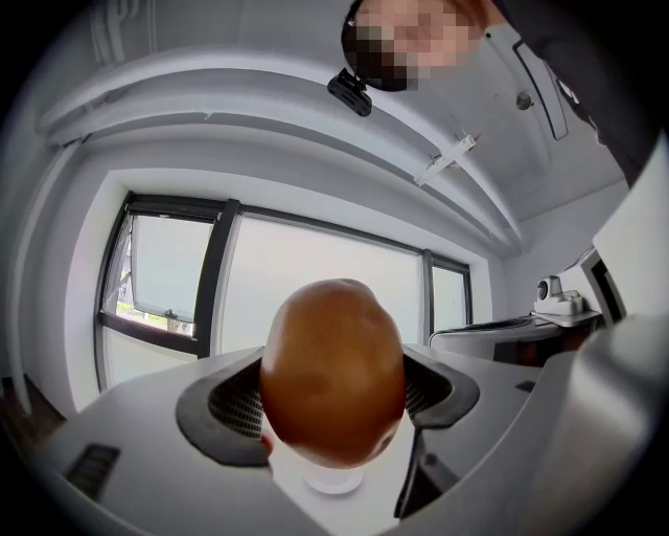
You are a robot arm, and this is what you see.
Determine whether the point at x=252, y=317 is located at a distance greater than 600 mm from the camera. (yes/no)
yes
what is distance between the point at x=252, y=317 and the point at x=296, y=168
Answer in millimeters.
Around 895 mm.
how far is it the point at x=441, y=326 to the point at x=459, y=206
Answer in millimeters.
Best guess: 1167 mm.
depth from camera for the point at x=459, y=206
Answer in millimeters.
Its depth is about 1080 mm.
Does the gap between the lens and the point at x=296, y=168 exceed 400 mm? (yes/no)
yes
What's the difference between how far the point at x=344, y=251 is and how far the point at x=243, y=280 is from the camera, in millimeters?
298 mm behind.
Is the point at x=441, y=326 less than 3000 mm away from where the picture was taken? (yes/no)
yes
